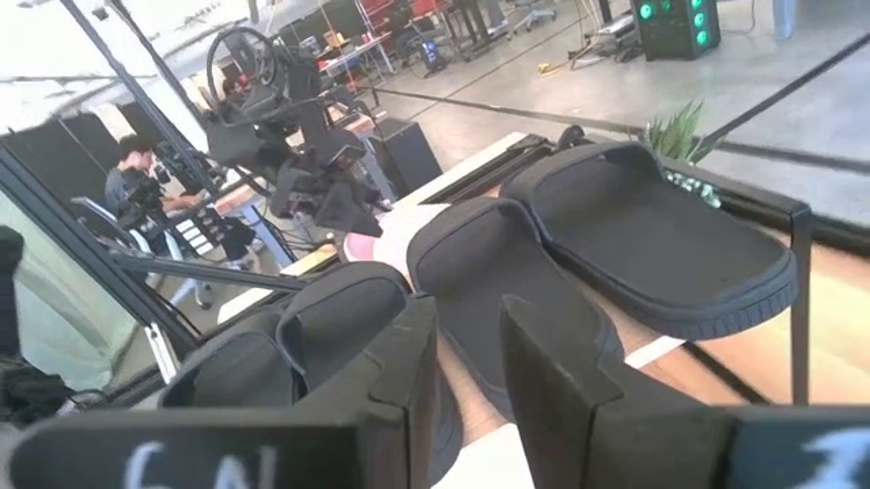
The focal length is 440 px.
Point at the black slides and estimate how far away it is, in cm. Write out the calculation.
Position in the image: (639, 231)
Opposite edges: (544, 166), (765, 320)
Apparent size = sqrt((765 - 544)^2 + (320 - 166)^2) = 269 px
Actual size: about 15.9 cm
Distance from the camera = focal length * actual size / apparent size = 440 * 15.9 / 269 = 26.0 cm
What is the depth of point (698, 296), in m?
0.21
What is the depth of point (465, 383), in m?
0.24
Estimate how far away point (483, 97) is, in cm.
416.6
